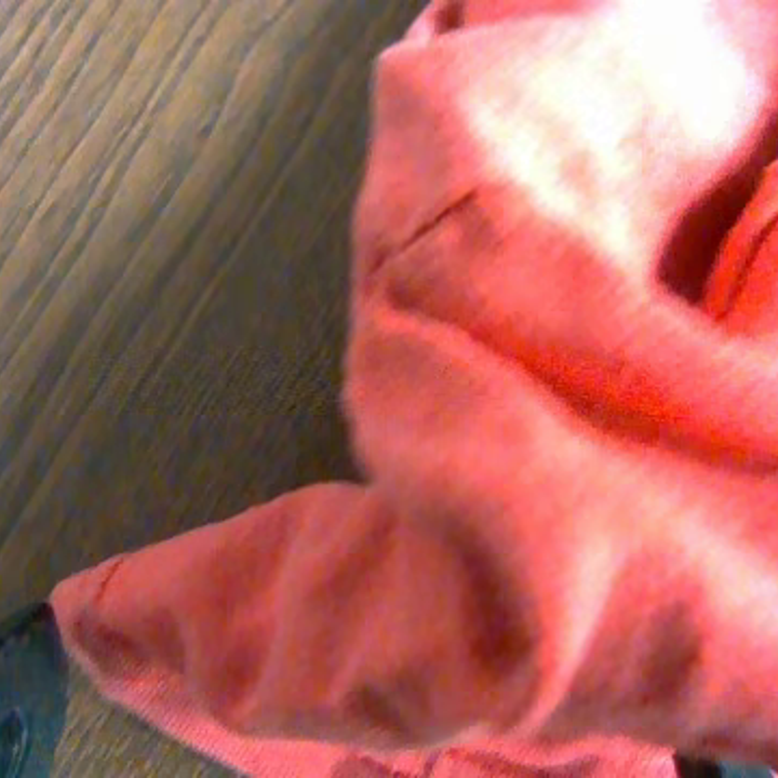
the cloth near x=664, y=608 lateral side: Right
